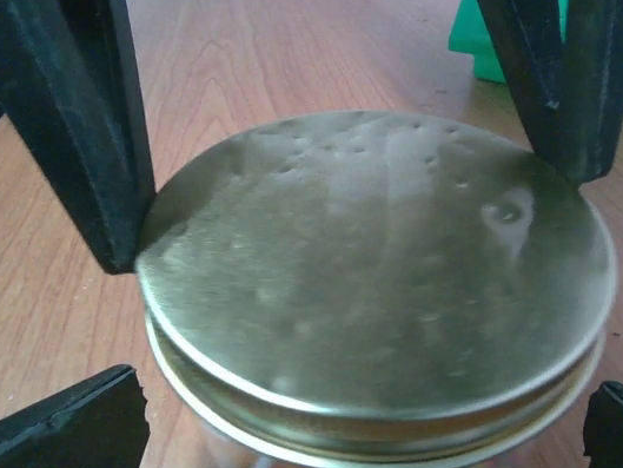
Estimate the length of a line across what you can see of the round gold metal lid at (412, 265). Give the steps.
True size ≈ 7.7 cm
Opposite edges: (137, 265), (615, 265)
Size in the image = 615 − 137 = 478 px
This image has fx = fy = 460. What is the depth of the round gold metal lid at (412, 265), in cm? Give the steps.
Depth = focal length × true size / size in the image = 460 × 7.7 / 478 = 7.4 cm
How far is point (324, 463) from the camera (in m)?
0.062
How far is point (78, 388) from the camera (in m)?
0.079
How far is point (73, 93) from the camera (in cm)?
6.4
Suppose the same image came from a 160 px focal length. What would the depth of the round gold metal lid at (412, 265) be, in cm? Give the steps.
Depth = focal length × true size / size in the image = 160 × 7.7 / 478 = 2.6 cm
